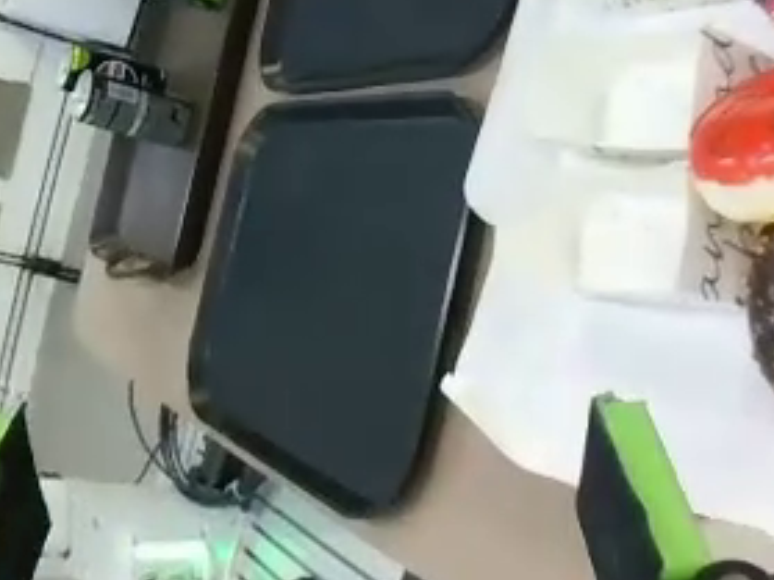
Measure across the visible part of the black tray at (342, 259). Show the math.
Physical size ~ 25.5 cm
Opposite edges: (292, 478), (382, 97)
Apparent size = sqrt((382 - 292)**2 + (478 - 97)**2) = 391 px
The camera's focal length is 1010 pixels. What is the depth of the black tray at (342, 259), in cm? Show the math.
Depth = focal length * physical size / apparent size = 1010 * 25.5 / 391 = 65.9 cm
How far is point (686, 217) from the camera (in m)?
0.348
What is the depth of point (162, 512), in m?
1.003
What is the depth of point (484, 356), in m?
0.455
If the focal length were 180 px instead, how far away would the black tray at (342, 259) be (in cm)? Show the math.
Depth = focal length * physical size / apparent size = 180 * 25.5 / 391 = 11.7 cm
